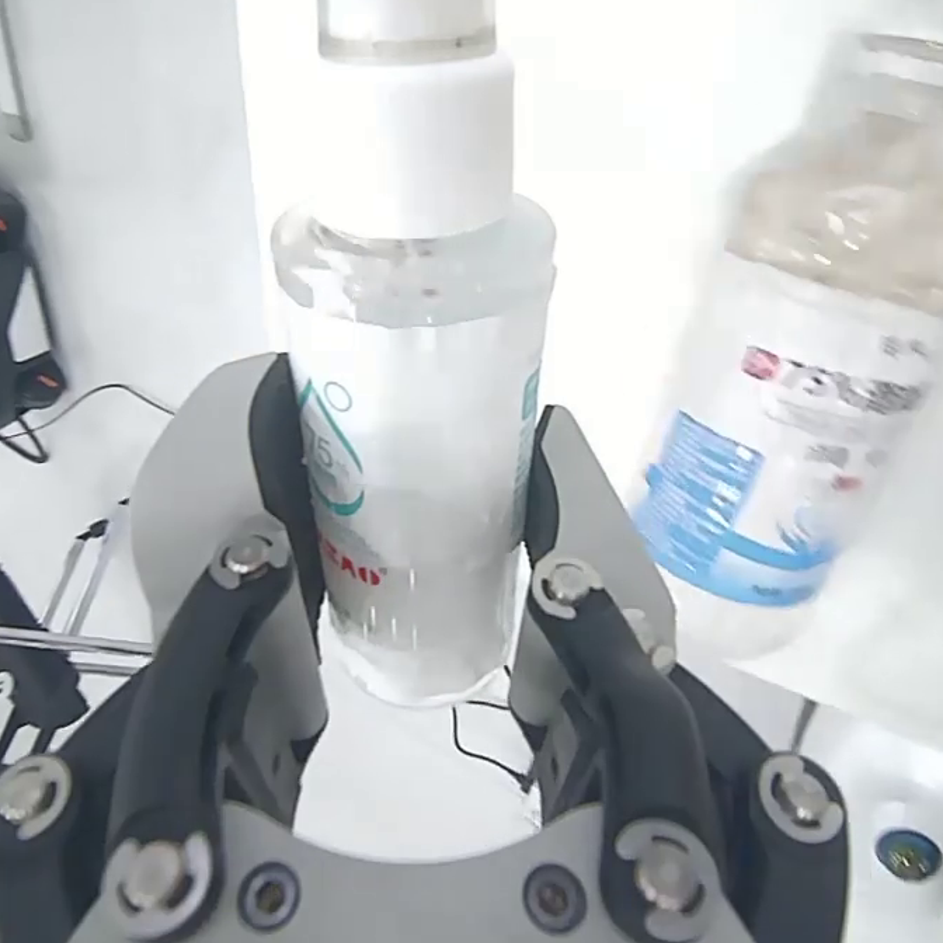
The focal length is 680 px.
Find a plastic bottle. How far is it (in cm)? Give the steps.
Pixel: (816, 354)
Endpoints: (716, 263), (937, 371)
Apparent size = √((937 − 716)² + (371 − 263)²) = 246 px
True size ≈ 5.7 cm
Depth = focal length × true size / apparent size = 680 × 5.7 / 246 = 15.8 cm
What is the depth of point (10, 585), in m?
1.50
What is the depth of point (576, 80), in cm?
22.6
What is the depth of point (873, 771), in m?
0.52
